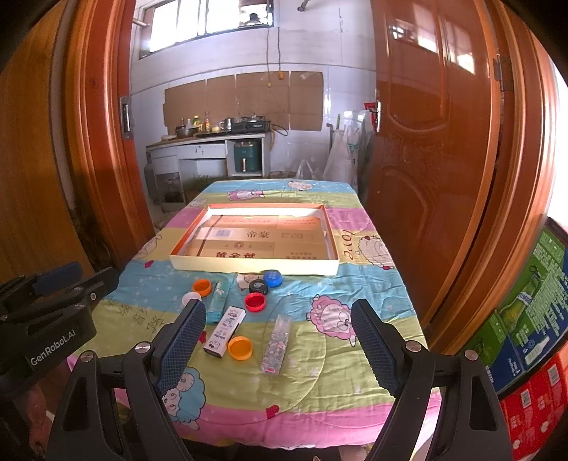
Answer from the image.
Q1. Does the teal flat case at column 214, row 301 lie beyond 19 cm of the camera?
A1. Yes

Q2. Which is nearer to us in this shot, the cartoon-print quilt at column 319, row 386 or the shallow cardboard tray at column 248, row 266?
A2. The cartoon-print quilt

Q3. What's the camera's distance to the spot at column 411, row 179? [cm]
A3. Around 70.3 cm

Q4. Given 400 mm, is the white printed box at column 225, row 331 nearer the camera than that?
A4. Yes

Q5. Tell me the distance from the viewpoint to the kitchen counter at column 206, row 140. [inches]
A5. Around 65.6 in

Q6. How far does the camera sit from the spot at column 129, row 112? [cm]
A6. Around 32.9 cm

